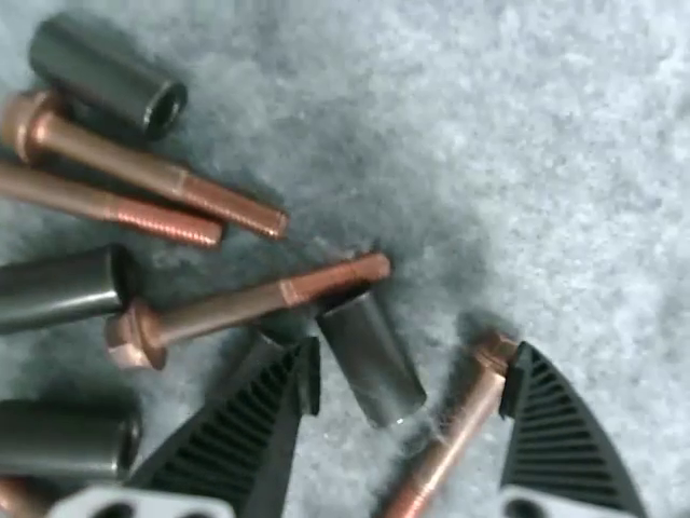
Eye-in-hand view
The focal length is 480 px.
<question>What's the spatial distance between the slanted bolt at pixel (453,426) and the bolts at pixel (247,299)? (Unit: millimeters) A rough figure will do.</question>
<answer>65</answer>
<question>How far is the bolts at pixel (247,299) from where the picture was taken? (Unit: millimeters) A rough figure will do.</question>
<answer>126</answer>
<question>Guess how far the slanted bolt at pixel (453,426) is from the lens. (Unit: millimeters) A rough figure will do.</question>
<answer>132</answer>
